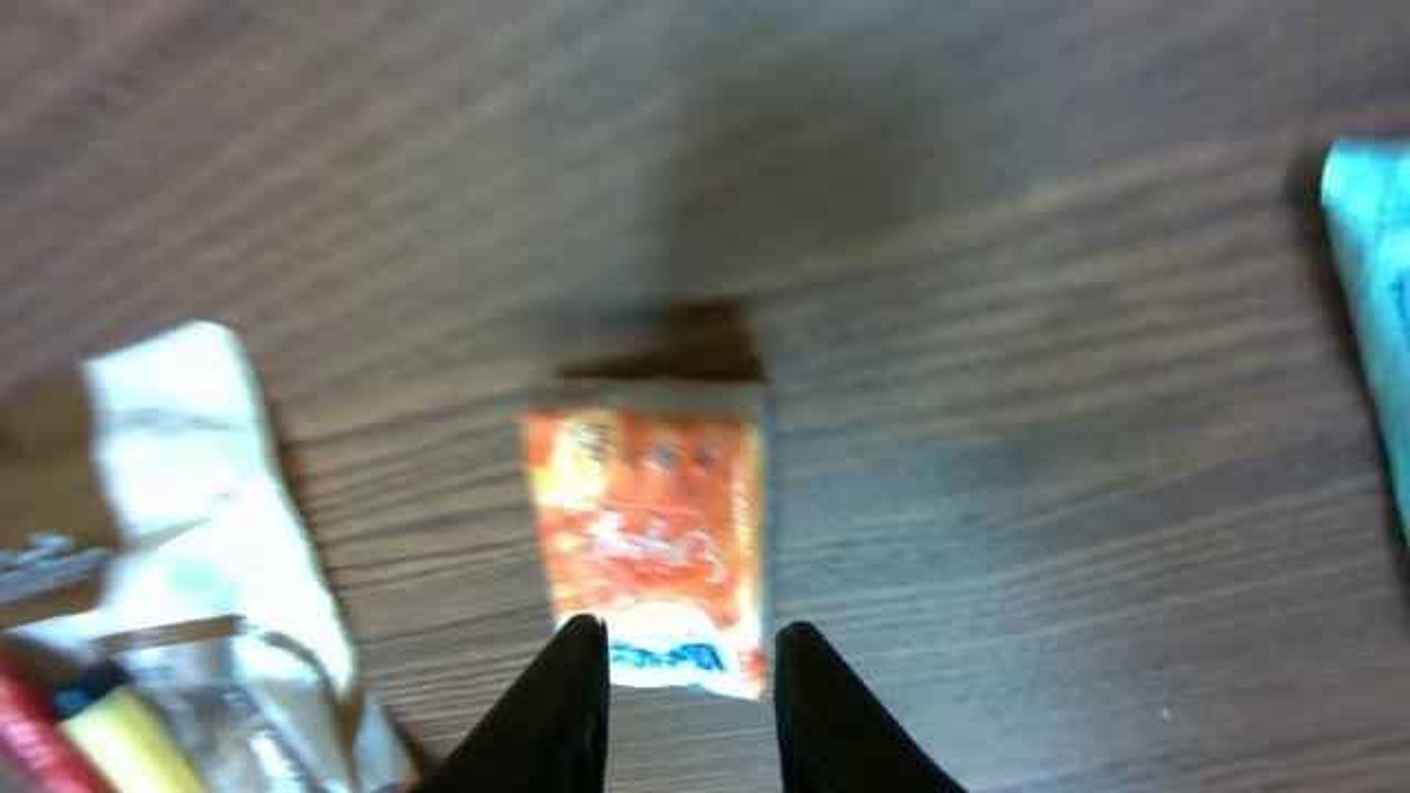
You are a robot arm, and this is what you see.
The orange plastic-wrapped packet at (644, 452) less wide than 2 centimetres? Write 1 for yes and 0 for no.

0

